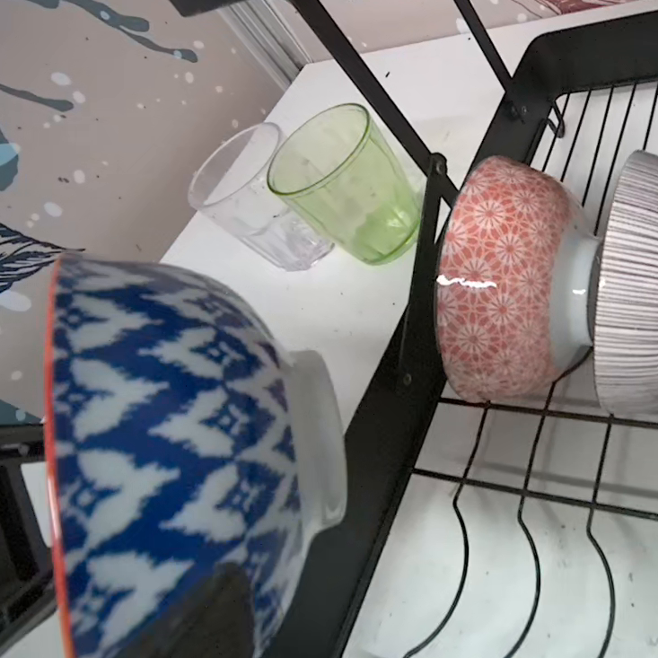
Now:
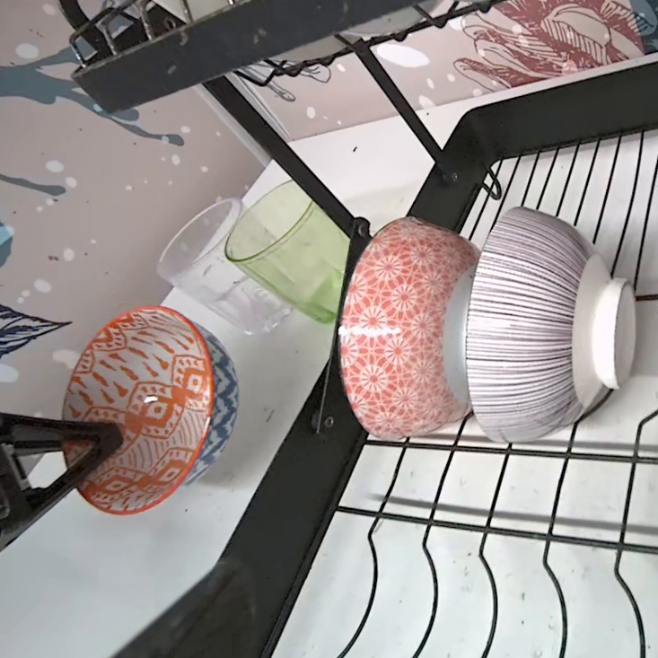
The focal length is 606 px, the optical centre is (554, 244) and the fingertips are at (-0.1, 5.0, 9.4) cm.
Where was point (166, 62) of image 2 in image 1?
out of view
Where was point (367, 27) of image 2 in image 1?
out of view
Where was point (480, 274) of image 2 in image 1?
[611, 227]
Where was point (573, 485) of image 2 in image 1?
out of view
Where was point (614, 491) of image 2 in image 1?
out of view
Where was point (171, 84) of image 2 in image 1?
out of view
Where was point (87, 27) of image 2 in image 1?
out of view
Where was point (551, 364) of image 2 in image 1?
out of view
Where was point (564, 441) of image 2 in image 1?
out of view
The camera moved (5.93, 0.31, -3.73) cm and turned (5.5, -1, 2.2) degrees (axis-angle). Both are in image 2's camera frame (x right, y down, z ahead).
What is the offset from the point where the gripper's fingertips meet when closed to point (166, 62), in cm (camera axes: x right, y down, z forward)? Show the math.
In image 1: out of view, so can't triangulate
Estimated depth ≈ 21.0 cm
Right of the camera ≈ -13.5 cm
Down from the camera ≈ -5.9 cm
Offset = (right, down, depth) - fingertips = (-13.5, -5.9, 21.0) - (-0.1, 5.0, 9.4) = (-13.4, -10.9, 11.6) cm
Between the fingers? no
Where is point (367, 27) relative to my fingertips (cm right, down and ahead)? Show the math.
In image 1: out of view, so can't triangulate
Estimated depth ≈ 24.5 cm
Right of the camera ≈ -7.6 cm
Down from the camera ≈ -8.2 cm
Offset = (right, down, depth) - fingertips = (-7.6, -8.2, 24.5) - (-0.1, 5.0, 9.4) = (-7.5, -13.2, 15.1) cm
Between the fingers? no
